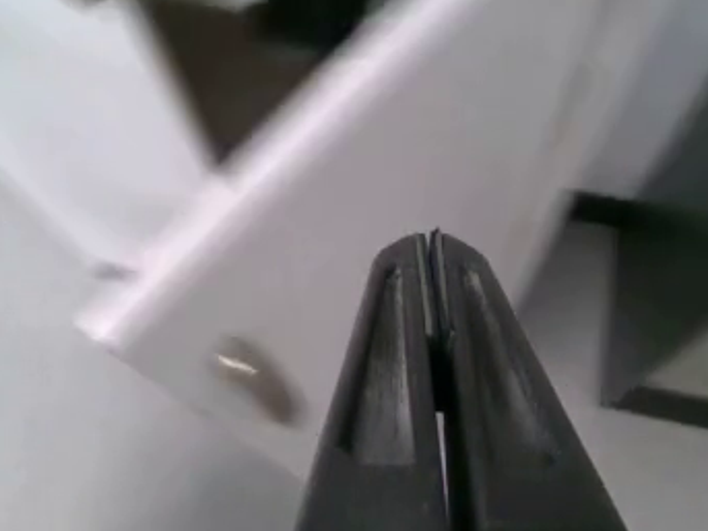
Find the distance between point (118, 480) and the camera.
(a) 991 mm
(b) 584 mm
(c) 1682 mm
a
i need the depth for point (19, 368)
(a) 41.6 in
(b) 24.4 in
a
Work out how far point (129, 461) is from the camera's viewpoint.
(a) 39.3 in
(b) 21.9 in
a
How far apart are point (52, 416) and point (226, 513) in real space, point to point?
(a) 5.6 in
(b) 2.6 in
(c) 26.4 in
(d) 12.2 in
d
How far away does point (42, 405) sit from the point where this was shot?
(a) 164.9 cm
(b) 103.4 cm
b
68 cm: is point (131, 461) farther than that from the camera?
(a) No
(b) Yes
b
